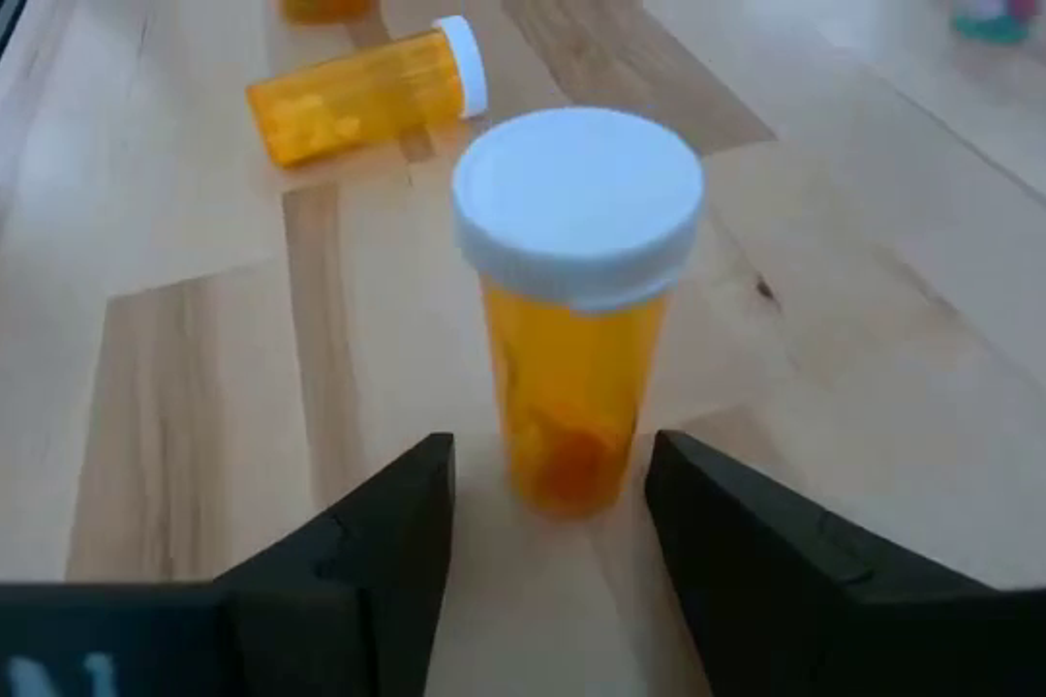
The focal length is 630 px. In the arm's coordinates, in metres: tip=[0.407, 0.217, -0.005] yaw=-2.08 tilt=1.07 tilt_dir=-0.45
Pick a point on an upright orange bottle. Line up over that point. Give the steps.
Upright orange bottle: at (574, 312)
Going straight down, the gripper lands at: (560, 458)
Offset right in the picture ≈ 0.002 m
Offset up in the picture ≈ -0.015 m (measured in the arm's xy plane; from this camera angle, the point appears above the landing spot)
Picture right, in the arm's axes = (cos(yaw), sin(yaw)) = (cos(-2.08), sin(-2.08)) = (-0.487, -0.873)
Picture up, in the arm's axes = (-sin(yaw), cos(yaw)) = (0.873, -0.487)
Move = offset right × picture right + offset up × picture up = 0.002 × (-0.487, -0.873) + (-0.015) × (0.873, -0.487) = (-0.014, 0.006) m
Target = tip + move = (0.407, 0.217) + (-0.014, 0.006) = (0.393, 0.223) m
Length of the move = √((-0.014)² + 0.006²) = 0.015 m
Lined up to begin with (within 0.02 m)? 0.015 < 0.02, so yes
